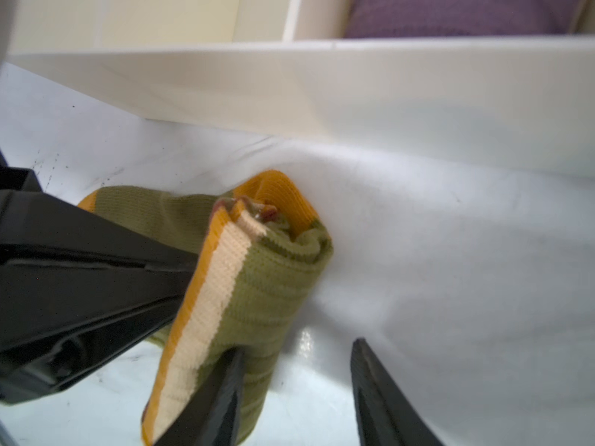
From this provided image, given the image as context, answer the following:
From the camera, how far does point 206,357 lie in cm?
8.5

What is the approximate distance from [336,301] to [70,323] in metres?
0.095

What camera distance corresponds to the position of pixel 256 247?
77 mm

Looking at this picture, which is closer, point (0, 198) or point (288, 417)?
point (0, 198)

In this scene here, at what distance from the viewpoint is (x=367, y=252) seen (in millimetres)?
114

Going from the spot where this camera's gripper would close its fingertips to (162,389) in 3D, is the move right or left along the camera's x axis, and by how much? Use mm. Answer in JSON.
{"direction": "left", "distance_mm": 45}

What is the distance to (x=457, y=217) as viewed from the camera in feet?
0.334

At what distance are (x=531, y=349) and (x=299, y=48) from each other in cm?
12.3

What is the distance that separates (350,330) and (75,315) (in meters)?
0.100

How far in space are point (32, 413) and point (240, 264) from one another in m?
0.272

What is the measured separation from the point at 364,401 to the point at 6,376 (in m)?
0.105

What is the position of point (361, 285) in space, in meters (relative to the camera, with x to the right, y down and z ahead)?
(0.029, 0.026, 0.115)

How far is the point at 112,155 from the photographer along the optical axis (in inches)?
6.97

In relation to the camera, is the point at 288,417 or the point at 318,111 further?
the point at 288,417

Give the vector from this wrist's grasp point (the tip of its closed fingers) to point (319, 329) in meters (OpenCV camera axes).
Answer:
(0.012, 0.001, 0.025)

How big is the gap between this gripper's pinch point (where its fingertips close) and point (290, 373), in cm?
3.7

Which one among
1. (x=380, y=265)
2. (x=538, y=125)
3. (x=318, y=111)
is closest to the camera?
(x=538, y=125)

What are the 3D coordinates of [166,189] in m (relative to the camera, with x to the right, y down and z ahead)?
(-0.084, -0.020, 0.158)

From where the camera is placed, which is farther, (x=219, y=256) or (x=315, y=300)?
(x=315, y=300)

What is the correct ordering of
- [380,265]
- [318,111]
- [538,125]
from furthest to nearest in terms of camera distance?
[380,265] → [318,111] → [538,125]

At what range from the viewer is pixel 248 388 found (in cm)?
10.1

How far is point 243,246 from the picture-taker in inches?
3.03

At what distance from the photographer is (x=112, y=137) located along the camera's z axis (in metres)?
0.177

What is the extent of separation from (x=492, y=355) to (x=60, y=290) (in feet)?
0.485

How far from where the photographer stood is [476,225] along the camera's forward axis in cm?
10.0

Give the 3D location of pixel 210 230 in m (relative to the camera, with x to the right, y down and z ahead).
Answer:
(-0.029, 0.002, 0.082)

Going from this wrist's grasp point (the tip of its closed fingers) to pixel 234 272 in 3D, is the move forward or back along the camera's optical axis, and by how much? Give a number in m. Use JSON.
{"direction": "back", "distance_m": 0.018}
